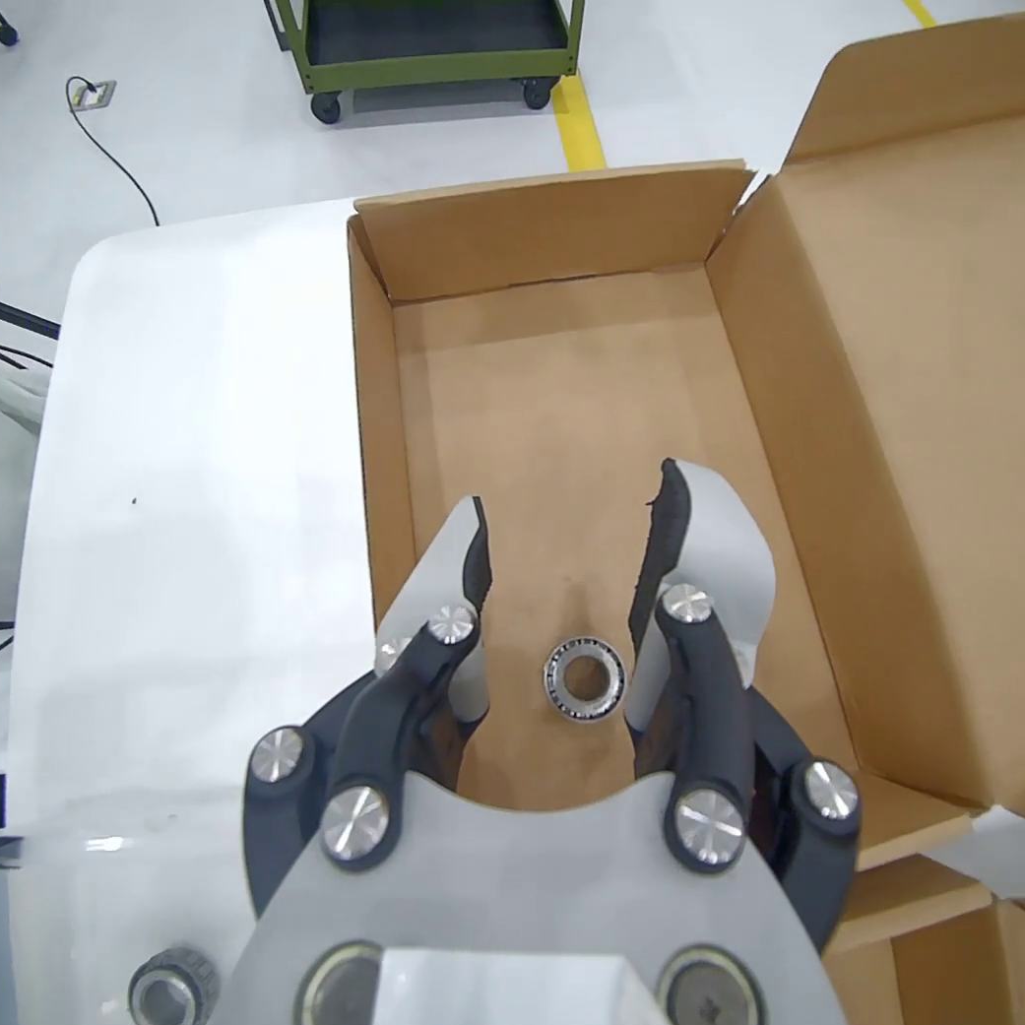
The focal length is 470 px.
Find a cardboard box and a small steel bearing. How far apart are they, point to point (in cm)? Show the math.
Cardboard box: at (934, 355), depth ≈ 19.5 cm
Small steel bearing: at (580, 648), depth ≈ 21.7 cm
Difference across the image ≈ 20.2 cm
Depth difference = 21.7 - 19.5 = 2.2 cm
Total distance = √(difference across the image² + depth difference²) = √(20.2² + 2.2²) = 20.3 cm
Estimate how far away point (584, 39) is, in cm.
121.7
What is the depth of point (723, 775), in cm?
6.2
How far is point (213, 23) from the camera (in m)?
1.226
